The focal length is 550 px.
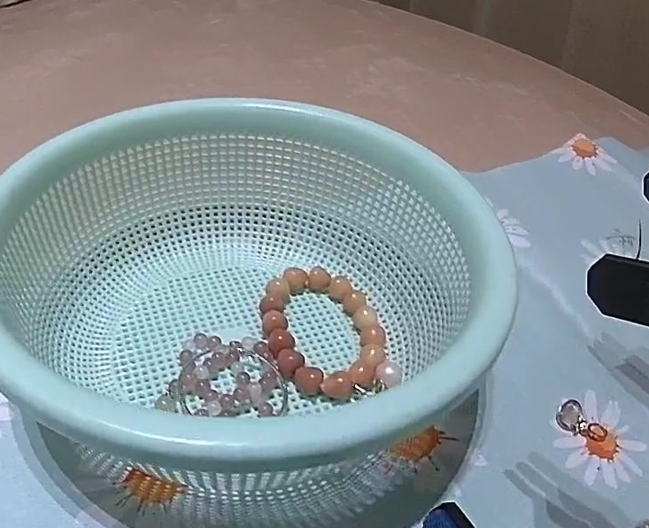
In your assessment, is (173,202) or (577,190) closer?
(173,202)

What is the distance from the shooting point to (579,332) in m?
0.279

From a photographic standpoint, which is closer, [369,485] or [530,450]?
[369,485]

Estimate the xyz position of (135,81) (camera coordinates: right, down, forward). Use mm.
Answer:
(-176, -187, 500)

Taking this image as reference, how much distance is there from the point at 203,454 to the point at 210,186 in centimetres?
19.3

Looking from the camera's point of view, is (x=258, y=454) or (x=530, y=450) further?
(x=530, y=450)

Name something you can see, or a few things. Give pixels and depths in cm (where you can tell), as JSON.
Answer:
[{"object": "pale pink bracelet", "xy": [226, 382]}, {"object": "orange bracelet", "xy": [320, 332]}, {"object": "green basket", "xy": [235, 274], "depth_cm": 28.1}]

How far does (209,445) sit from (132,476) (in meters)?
0.086

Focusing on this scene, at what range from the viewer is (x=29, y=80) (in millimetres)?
519

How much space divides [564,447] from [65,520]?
21.3cm

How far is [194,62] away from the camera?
1.789 feet

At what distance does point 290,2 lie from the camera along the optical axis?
805mm

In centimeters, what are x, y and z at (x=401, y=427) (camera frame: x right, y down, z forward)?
(2.0, 4.0, 13.3)

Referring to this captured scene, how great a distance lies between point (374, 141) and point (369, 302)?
0.260 ft

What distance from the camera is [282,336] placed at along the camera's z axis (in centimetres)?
23.9

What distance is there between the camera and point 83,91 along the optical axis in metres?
0.478

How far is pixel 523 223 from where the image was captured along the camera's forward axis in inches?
13.31

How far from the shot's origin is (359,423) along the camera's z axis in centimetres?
12.9
